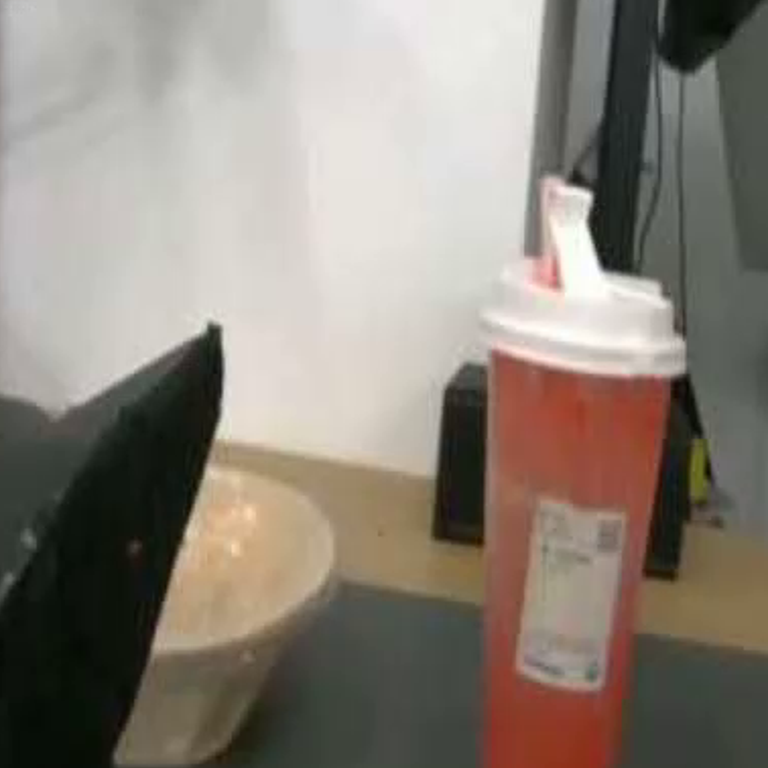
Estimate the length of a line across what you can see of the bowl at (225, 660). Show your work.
Real size: about 15.6 cm
Edges: (191, 764), (284, 487)
Size in the image = sqrt((284 - 191)^2 + (764 - 487)^2) = 292 px
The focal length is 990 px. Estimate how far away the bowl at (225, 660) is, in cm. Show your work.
Distance from the camera = focal length * real size / size in the image = 990 * 15.6 / 292 = 52.9 cm
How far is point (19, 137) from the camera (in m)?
0.969
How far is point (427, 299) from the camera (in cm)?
94.7
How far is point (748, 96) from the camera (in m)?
2.099
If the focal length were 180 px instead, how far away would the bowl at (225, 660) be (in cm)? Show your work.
Distance from the camera = focal length * real size / size in the image = 180 * 15.6 / 292 = 9.6 cm
